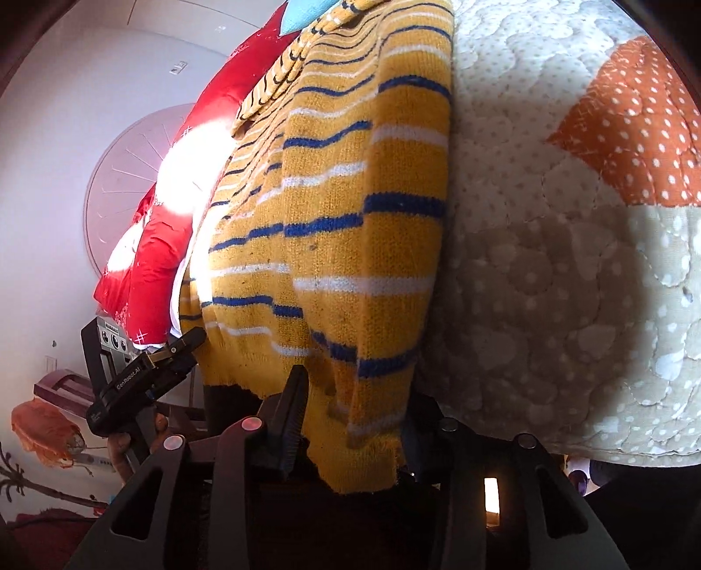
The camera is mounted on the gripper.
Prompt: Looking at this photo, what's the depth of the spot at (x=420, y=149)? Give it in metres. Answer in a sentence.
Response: I'd say 0.072m.

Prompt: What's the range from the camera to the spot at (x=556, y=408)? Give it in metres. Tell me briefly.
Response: Approximately 0.066m.

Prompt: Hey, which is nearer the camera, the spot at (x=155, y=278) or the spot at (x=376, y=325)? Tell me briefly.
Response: The spot at (x=376, y=325), by the look of it.

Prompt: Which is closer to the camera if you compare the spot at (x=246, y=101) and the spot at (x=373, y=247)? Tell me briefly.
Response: The spot at (x=373, y=247), it seems.

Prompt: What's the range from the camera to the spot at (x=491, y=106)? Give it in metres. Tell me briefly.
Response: Maybe 0.065m.

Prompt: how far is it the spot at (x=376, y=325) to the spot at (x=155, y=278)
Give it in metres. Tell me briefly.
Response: 0.659m or so.

